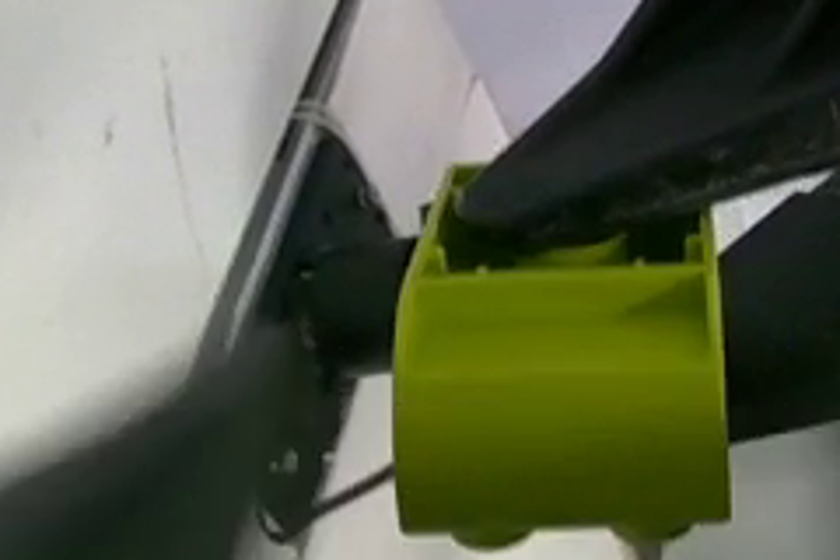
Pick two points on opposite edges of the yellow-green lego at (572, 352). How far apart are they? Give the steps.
Real size ≈ 3.3 cm
Edges: (397, 360), (719, 346)
Size in pixels = √((719 - 397)² + (360 - 346)²) = 322 px
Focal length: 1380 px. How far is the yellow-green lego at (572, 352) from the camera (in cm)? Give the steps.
Distance = focal length × real size / size in pixels = 1380 × 3.3 / 322 = 14.1 cm
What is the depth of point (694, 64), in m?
0.16
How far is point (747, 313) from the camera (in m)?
0.17
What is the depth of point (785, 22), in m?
0.17
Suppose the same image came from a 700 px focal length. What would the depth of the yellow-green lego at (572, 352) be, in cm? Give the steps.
Distance = focal length × real size / size in pixels = 700 × 3.3 / 322 = 7.2 cm
